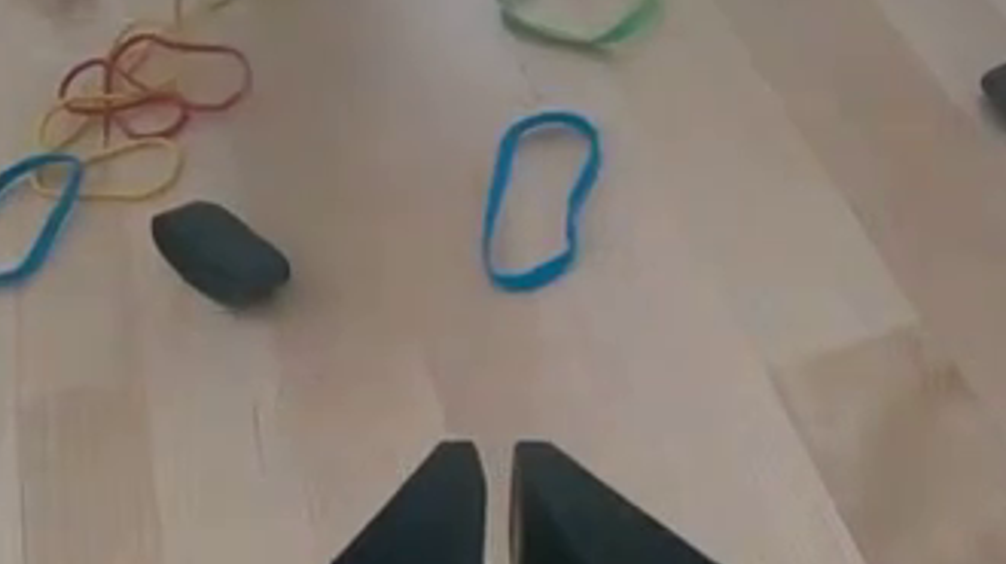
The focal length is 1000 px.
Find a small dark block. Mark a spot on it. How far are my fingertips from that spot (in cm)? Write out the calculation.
Where the fingertips would meet: at (487, 513), depth ≈ 10.9 cm
Small dark block: at (224, 257), depth ≈ 33.3 cm
Forward = object depth - fingertip depth = 33.3 - 10.9 = 22.4 cm
Right of the fingertips ≈ -6.7 cm
Down from the fingertips ≈ -4.8 cm
Straight-line distance = √(forward² + right² + down²) = √(22.4² + (-6.7)² + (-4.8)²) = 23.9 cm
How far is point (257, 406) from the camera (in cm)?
32.1
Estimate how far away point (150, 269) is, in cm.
36.2
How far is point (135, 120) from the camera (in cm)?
40.4
